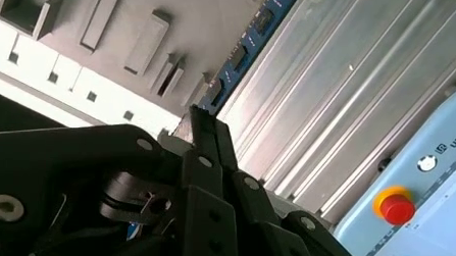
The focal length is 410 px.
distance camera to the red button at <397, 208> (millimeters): 379
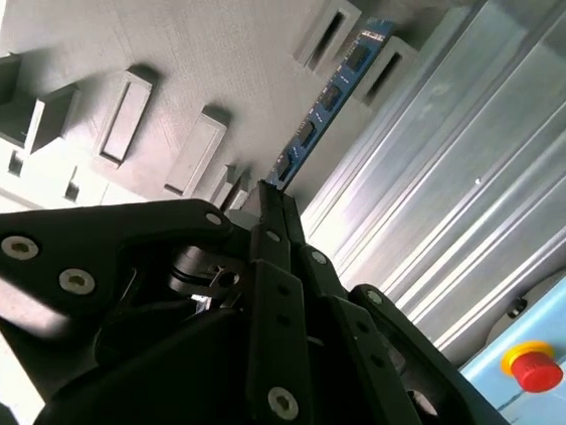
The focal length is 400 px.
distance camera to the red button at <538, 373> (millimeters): 273
